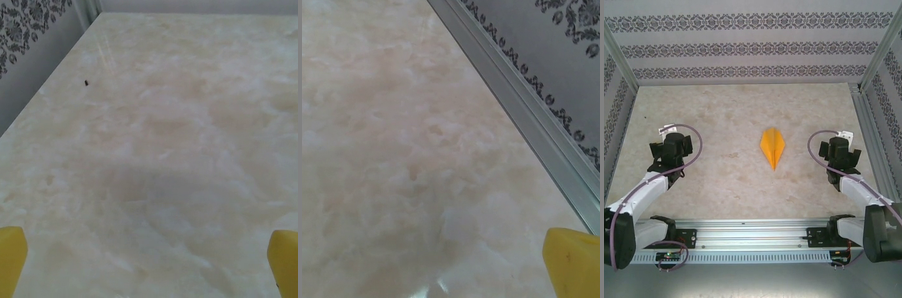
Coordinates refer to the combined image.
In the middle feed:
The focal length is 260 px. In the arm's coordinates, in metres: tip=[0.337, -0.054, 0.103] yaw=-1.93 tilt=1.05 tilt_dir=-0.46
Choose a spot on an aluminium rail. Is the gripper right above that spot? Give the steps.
Aluminium rail: pixel (522, 108)
Where the gripper would land: (395, 275)
Error right in the picture ≈ 0.129 m
Error up in the picture ≈ 0.162 m
Picture right, in the arm's axes = (cos(yaw), sin(yaw)) = (cos(-1.93), sin(-1.93)) = (-0.352, -0.936)
Picture up, in the arm's axes = (-sin(yaw), cos(yaw)) = (0.936, -0.352)
Move = error right × picture right + error up × picture up = 0.129 × (-0.352, -0.936) + 0.162 × (0.936, -0.352) = (0.106, -0.178) m
Target = tip + move = (0.337, -0.054) + (0.106, -0.178) = (0.443, -0.232) m
Distance to move = √(0.106² + (-0.178)²) = 0.207 m
Lined up (within 0.02 m)? 0.207 ≥ 0.02, so no
